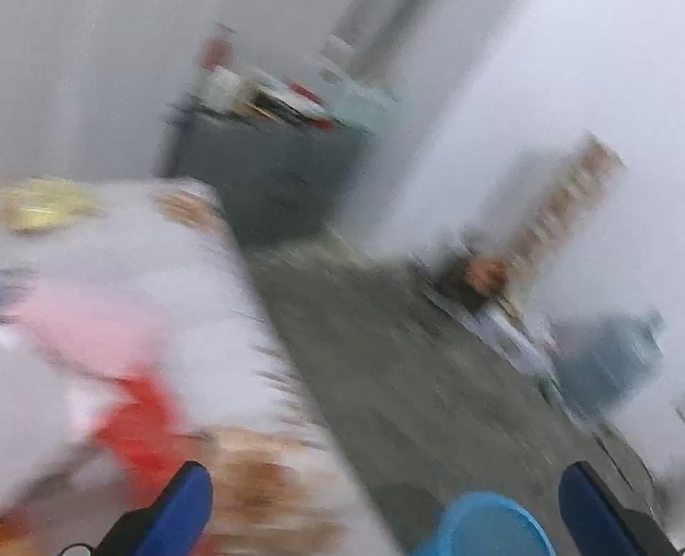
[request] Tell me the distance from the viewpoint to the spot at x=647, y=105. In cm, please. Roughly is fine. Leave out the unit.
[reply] 123
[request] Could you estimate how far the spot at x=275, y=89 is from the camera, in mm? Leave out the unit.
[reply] 1154
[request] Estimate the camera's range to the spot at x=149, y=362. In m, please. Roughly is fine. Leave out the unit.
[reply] 0.29
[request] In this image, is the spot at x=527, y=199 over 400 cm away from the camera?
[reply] no
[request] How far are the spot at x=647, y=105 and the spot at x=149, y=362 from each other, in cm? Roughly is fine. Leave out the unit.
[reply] 173
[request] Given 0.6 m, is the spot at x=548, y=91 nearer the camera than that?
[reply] no
